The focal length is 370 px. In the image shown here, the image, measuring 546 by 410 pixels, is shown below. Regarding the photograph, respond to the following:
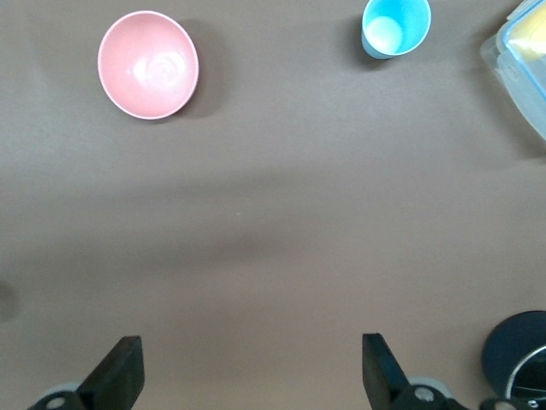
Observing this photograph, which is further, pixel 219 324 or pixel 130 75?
pixel 219 324

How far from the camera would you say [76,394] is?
0.112 m

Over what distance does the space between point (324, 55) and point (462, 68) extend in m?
0.187

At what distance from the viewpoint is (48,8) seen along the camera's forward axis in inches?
21.02

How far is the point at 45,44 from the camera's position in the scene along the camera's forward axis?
1.787 ft

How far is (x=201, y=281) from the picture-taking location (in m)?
0.595

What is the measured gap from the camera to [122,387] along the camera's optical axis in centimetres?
13.0

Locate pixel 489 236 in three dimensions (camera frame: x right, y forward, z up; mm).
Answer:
(316, 536, -46)

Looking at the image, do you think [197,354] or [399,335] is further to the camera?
[197,354]

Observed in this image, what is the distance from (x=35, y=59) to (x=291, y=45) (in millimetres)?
379

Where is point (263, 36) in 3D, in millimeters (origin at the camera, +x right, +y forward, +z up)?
(-13, 513, 234)

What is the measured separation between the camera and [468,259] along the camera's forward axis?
54.6 centimetres

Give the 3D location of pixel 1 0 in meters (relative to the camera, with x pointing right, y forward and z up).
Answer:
(-0.390, 0.538, 0.294)

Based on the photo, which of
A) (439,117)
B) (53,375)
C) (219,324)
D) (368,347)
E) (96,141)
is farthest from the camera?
(53,375)

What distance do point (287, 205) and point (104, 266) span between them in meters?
0.315

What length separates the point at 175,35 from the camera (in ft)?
1.639

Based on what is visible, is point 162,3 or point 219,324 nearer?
point 162,3

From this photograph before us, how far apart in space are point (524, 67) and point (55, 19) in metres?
0.630

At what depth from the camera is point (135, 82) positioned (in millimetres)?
527

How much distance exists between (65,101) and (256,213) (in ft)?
1.087

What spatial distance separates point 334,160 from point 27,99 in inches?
18.47

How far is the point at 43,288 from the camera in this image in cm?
62.6

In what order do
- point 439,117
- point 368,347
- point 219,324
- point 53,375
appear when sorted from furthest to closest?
point 53,375 → point 219,324 → point 439,117 → point 368,347
